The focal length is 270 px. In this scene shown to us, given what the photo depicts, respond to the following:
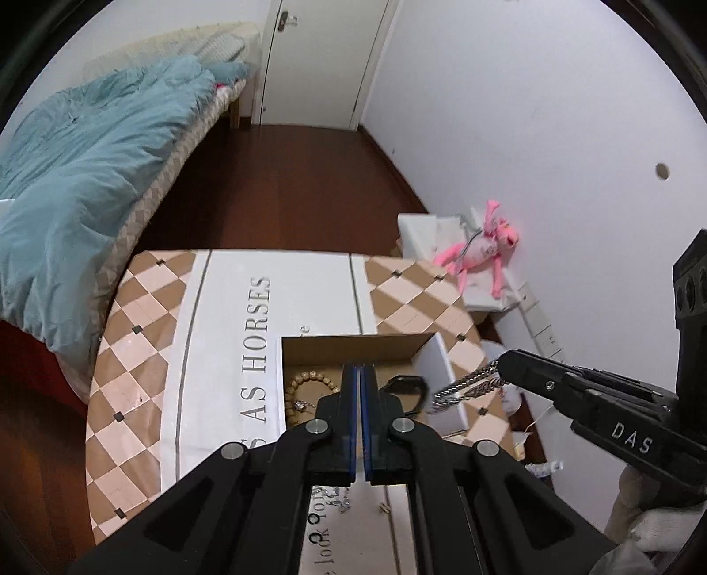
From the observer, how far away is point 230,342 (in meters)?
0.307

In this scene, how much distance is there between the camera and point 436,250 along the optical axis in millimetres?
947

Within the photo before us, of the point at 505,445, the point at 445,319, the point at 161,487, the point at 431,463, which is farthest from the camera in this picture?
the point at 445,319

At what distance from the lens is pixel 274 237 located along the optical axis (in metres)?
1.088

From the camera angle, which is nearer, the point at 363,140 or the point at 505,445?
the point at 505,445

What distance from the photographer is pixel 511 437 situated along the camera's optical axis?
12.24 inches

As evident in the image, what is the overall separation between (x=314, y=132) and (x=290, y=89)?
45.4cm

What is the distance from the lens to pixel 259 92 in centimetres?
160.0

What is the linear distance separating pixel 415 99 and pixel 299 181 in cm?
86.5

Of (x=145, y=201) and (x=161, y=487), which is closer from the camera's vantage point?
(x=161, y=487)

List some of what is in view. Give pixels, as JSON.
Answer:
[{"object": "wooden bead bracelet", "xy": [304, 389]}]

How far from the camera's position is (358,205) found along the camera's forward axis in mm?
1373

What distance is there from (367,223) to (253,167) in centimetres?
77.9

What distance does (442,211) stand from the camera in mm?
1223

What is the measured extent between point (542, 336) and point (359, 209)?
103.5 centimetres

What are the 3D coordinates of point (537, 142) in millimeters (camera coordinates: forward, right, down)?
(639, 616, -531)

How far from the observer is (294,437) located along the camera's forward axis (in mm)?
71

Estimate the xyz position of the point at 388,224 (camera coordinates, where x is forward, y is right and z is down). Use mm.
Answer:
(1336, 171, -388)
